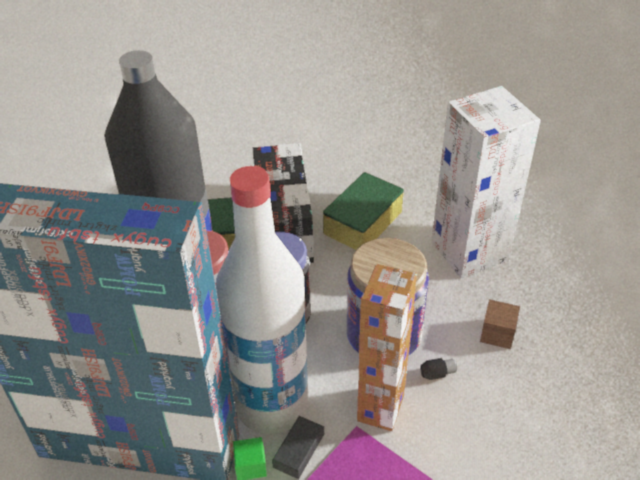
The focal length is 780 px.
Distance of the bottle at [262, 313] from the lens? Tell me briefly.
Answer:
Estimated at 65.1 cm.
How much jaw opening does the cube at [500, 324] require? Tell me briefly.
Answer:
3.4 cm
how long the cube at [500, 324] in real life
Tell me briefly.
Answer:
close to 4.8 cm
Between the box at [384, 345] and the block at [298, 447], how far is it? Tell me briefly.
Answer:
roughly 14.5 cm
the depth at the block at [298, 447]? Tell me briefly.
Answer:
75.1 cm, roughly.
